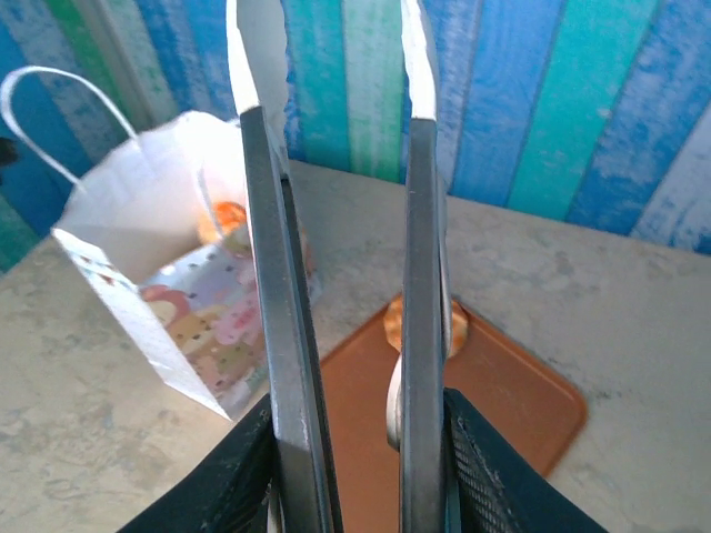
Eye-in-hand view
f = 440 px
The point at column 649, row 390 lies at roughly 50.8 cm from the camera.
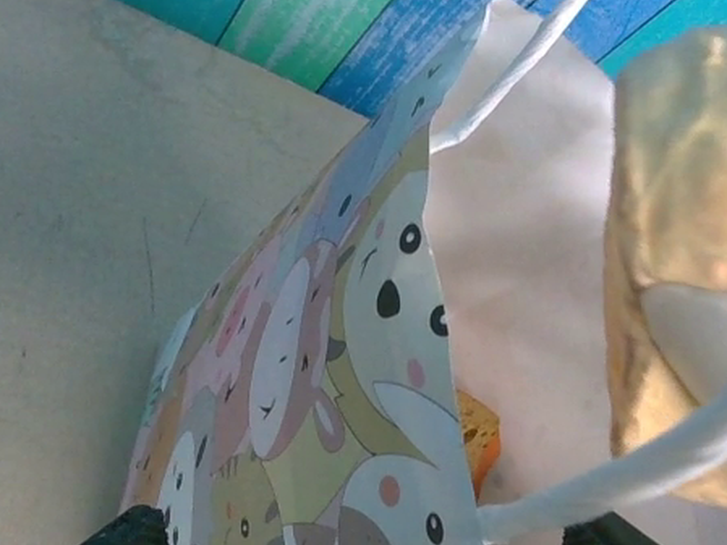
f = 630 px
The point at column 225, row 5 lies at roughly 48.6 cm from the camera.
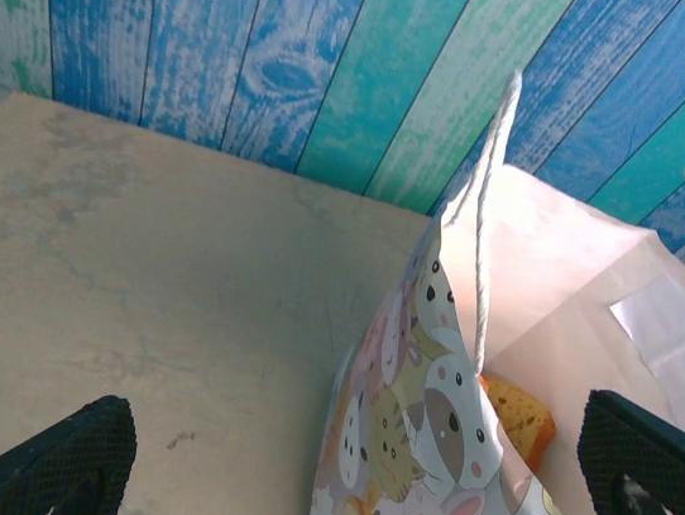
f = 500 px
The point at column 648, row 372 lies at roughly 27.8 cm from the camera.
